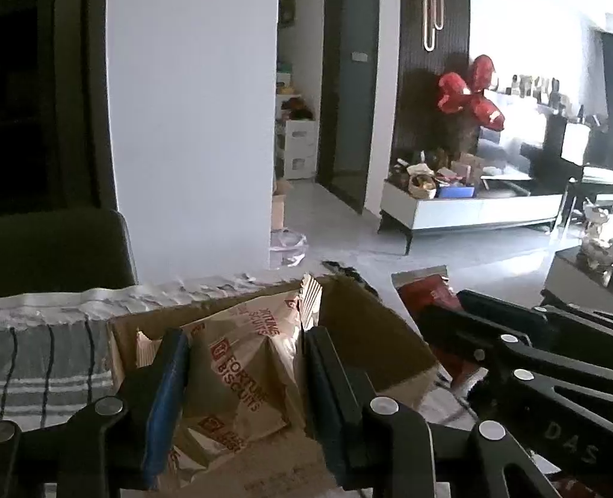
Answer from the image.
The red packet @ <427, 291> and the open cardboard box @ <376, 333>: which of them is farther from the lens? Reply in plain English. As for the red packet @ <427, 291> and the open cardboard box @ <376, 333>, the farther away is the open cardboard box.
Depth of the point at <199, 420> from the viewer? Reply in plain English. The point at <199, 420> is at a depth of 0.099 m.
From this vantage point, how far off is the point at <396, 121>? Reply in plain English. The image puts the point at <396, 121> at a depth of 2.353 m.
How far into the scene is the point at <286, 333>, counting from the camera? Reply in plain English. The point at <286, 333> is at a depth of 0.112 m.
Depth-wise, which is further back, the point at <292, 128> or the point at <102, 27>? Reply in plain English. Of the point at <292, 128> and the point at <102, 27>, the more distant from the viewpoint is the point at <292, 128>.
